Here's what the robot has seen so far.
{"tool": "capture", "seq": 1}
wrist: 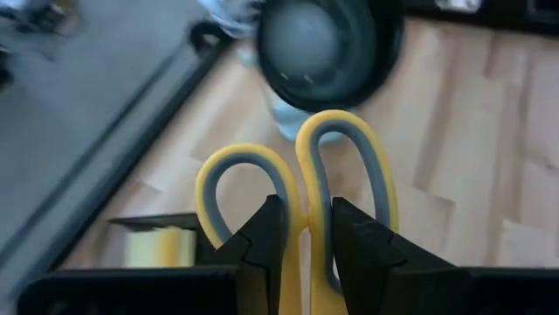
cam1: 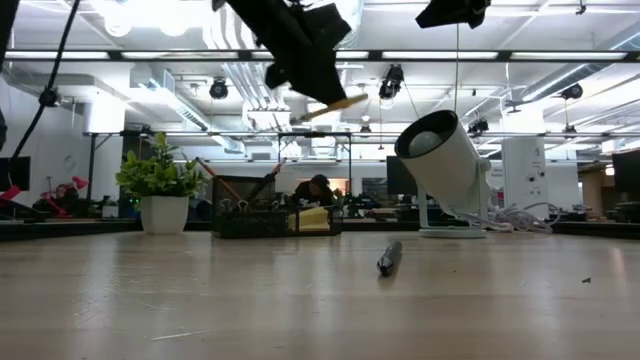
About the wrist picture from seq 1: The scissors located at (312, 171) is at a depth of 10.1 cm.
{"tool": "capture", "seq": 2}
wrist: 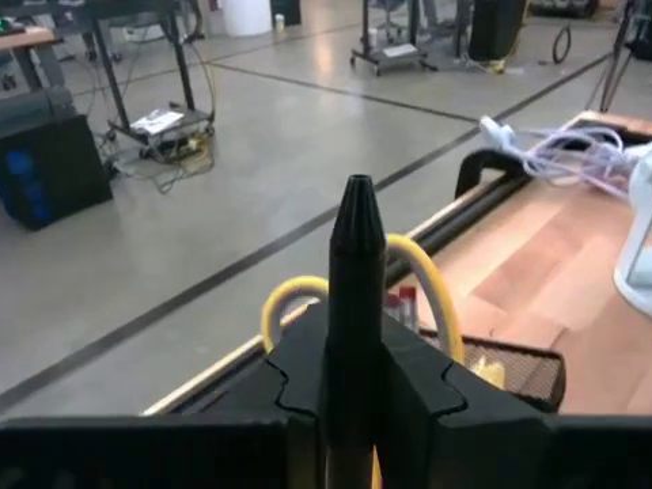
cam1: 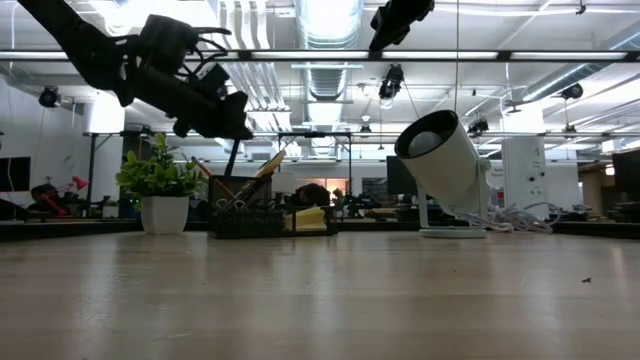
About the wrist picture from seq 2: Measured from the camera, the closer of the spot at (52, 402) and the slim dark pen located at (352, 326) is the slim dark pen located at (352, 326).
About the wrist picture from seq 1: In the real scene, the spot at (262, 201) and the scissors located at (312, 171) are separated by 21.5 cm, point to point.
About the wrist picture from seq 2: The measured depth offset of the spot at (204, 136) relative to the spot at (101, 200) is 37.3 cm.
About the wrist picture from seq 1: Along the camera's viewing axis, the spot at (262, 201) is 30.9 cm out.
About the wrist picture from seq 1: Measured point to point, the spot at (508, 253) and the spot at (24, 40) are 272.2 cm apart.
